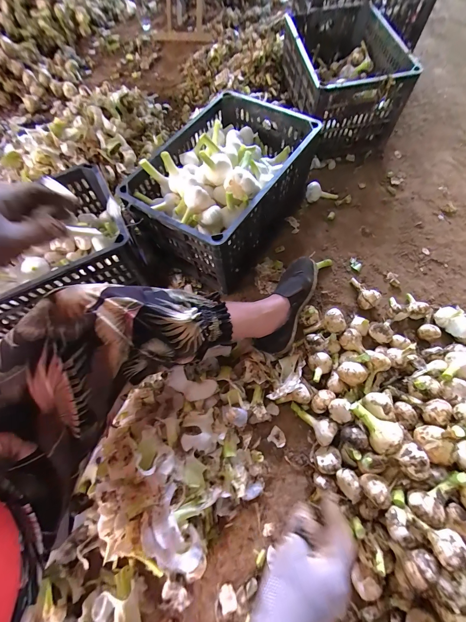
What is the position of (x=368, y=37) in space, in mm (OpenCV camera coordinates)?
(430, -870, 811)

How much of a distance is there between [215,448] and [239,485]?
0.082m

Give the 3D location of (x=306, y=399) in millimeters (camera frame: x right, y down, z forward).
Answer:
(165, 198, 573)

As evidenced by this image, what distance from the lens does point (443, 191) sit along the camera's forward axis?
0.793 meters

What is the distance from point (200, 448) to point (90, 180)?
661mm

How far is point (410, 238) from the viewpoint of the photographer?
2.424 ft

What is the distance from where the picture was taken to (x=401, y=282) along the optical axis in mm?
689

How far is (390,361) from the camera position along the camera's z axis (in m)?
0.539

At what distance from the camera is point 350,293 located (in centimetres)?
69.2

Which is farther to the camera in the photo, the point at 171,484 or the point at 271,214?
the point at 271,214

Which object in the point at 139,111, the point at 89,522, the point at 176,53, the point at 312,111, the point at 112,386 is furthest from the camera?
the point at 176,53

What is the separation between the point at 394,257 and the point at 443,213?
22.6 cm

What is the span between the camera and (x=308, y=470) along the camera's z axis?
1.813 ft

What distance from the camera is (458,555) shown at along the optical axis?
372mm

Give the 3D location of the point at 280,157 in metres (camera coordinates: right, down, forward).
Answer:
(0.122, -0.396, 0.656)

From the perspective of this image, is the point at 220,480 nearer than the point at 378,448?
No

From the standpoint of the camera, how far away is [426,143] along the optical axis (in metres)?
0.886

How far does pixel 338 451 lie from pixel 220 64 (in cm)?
134.7

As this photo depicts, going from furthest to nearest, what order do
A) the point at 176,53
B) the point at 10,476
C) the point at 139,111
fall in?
the point at 176,53
the point at 139,111
the point at 10,476

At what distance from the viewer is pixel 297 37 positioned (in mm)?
749

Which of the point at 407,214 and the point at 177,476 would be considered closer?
the point at 177,476

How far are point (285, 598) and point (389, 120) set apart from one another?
1112 millimetres

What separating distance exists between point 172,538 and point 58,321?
0.413m
